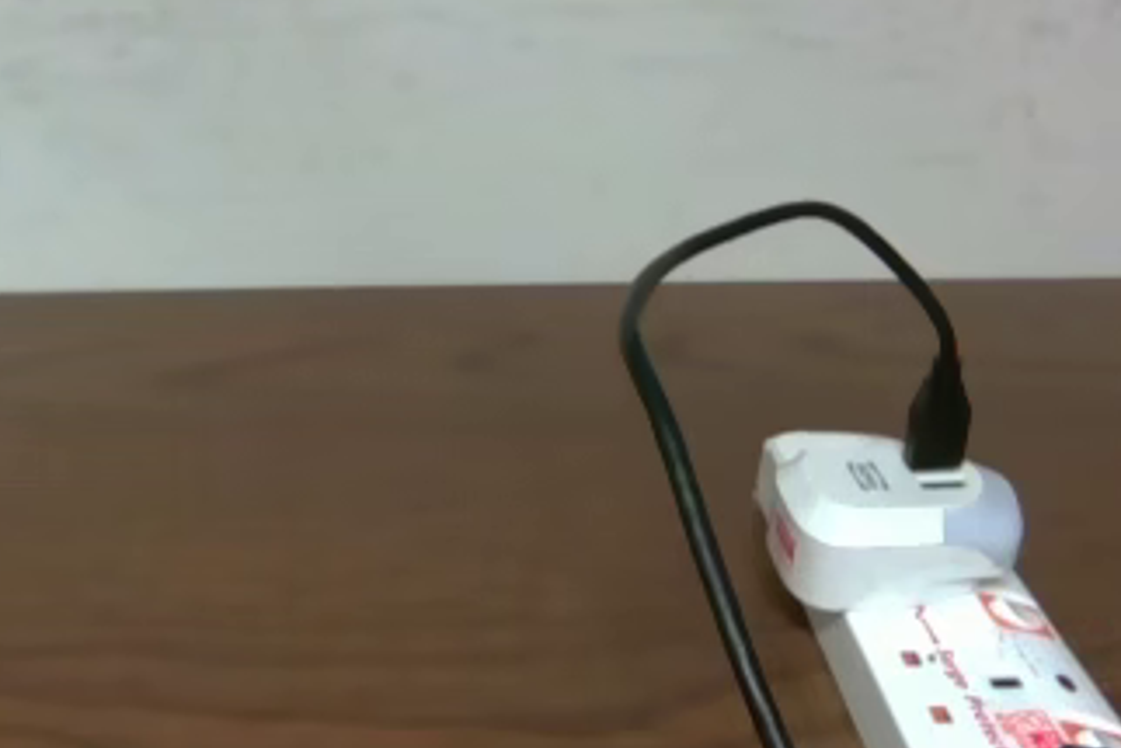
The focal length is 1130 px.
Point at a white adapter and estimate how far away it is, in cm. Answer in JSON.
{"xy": [969, 690], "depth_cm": 30.5}
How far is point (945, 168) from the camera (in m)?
0.577
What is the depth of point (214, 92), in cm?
55.7
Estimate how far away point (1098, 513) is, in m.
0.413
